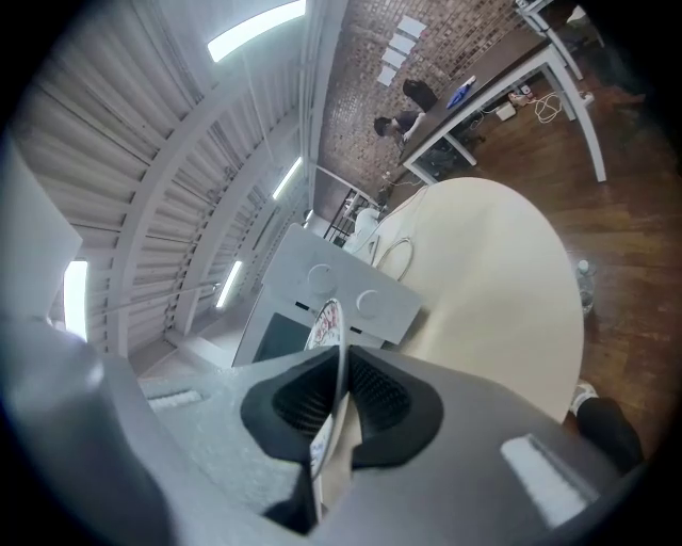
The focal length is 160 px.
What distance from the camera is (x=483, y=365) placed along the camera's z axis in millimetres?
130

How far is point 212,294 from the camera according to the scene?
11.258 ft

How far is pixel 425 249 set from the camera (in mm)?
340

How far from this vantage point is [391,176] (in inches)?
139.81

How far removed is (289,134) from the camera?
8.217 ft

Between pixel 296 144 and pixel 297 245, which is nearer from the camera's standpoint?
pixel 297 245

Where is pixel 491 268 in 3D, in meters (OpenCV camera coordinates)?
(0.198, 0.000, 0.174)

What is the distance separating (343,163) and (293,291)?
4.697 meters

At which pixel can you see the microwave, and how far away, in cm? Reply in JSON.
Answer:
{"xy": [330, 283], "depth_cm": 21.0}

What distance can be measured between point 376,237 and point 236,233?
3.921 metres

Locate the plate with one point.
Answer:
[328, 320]

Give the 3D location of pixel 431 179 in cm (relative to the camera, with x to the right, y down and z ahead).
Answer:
(65.0, -67.0, 104.7)

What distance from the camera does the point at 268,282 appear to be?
19.7cm

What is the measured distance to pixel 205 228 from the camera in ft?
7.327

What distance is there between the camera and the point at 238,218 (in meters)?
3.161

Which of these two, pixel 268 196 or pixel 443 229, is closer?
pixel 443 229

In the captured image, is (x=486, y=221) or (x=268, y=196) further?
(x=268, y=196)

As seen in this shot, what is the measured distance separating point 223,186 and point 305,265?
10.170 feet

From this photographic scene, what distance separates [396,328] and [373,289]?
0.081m
